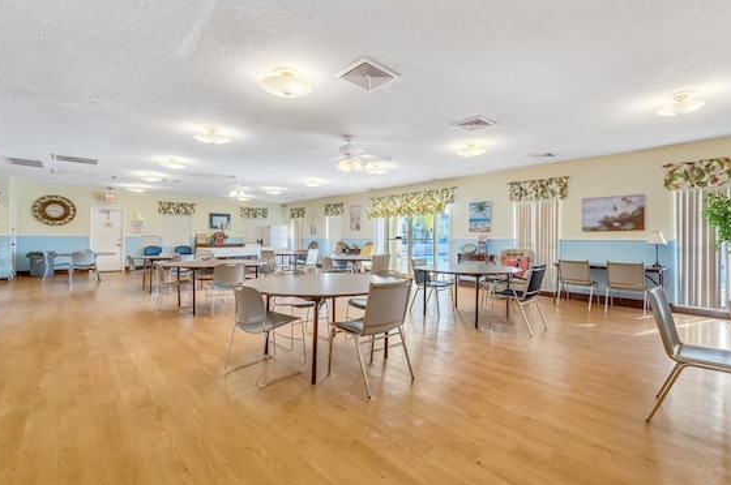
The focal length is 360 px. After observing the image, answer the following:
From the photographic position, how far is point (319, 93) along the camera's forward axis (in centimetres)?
353

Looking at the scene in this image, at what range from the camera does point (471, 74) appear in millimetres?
3089

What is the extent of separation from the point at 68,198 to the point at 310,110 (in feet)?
32.9

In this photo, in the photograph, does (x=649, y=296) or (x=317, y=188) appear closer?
(x=649, y=296)

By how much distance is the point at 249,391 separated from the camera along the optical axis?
8.73 ft

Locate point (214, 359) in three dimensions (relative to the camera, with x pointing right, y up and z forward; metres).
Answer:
(-1.36, -1.06, 3.35)

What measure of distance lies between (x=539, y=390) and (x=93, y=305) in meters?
6.41

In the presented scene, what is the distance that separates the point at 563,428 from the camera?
209cm

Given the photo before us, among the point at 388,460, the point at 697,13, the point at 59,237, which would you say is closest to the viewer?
the point at 388,460

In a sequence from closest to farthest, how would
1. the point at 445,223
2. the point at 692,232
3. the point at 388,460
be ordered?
the point at 388,460 < the point at 692,232 < the point at 445,223

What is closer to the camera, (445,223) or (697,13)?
(697,13)

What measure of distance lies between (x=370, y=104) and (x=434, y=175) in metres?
4.46

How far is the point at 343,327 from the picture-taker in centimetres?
271

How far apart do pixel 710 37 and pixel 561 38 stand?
103 cm

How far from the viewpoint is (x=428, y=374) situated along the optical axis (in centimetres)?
292

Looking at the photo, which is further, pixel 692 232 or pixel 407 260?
pixel 407 260

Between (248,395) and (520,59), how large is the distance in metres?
3.25

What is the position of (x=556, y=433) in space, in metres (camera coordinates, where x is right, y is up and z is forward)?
(1.11, -1.11, 2.04)

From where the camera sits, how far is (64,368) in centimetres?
315

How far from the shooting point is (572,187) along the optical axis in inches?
251

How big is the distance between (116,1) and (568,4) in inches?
107

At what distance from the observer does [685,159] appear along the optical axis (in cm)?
512

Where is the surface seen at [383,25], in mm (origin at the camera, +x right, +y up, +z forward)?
(122, 1433, 2390)
